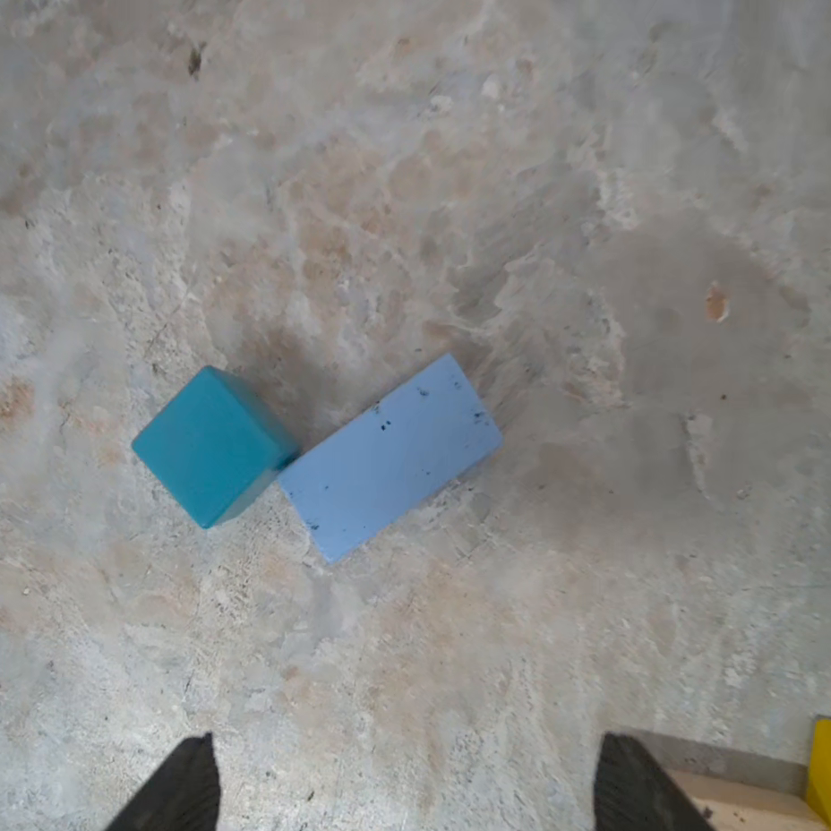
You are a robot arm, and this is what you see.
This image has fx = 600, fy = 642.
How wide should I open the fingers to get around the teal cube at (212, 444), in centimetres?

3.2cm

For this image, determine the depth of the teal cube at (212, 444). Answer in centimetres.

16.0cm

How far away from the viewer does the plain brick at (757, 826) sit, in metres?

0.169m

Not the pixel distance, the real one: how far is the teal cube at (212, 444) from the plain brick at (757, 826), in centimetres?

18.1cm

